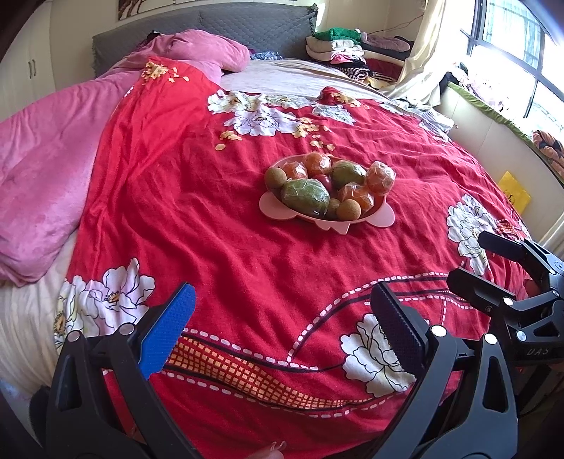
<question>Give an estimate of the distance between the spot at pixel (131,378) and the spot at pixel (138,172). Use centimetres.</question>
<answer>31.9</answer>
<question>What's the z-distance of the spot at pixel (138,172) from the camera, in centimetres?</question>
<answer>27.4</answer>
<question>Is the spot at pixel (355,148) or is the spot at pixel (110,302) the farther one from the camera?</question>
<answer>spot at pixel (355,148)</answer>
<question>At what distance from the camera does the spot at pixel (167,134) appear, in centimetres?</question>
<answer>32.9</answer>
